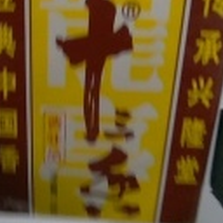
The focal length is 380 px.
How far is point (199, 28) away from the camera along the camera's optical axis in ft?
0.262

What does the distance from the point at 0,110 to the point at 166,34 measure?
3.8 centimetres

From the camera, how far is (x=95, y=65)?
8.0 cm

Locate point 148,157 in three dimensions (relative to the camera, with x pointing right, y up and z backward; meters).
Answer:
(0.008, -0.010, -0.086)

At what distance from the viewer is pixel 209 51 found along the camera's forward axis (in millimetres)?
81

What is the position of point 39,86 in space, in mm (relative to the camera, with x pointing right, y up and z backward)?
(-16, 5, -80)

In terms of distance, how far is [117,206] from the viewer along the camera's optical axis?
0.296ft

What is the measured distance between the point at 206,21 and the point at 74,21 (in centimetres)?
2.6

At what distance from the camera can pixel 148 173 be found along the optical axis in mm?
88

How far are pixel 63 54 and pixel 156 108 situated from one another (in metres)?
0.023

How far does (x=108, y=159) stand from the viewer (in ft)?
0.282

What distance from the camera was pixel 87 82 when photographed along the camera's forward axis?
0.080 m

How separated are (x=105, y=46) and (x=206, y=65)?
21 millimetres

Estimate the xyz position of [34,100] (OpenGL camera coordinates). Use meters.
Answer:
(-0.017, 0.002, -0.081)

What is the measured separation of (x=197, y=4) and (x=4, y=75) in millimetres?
42

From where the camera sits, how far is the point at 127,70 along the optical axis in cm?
8.1

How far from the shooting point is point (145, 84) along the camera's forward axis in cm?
8.2
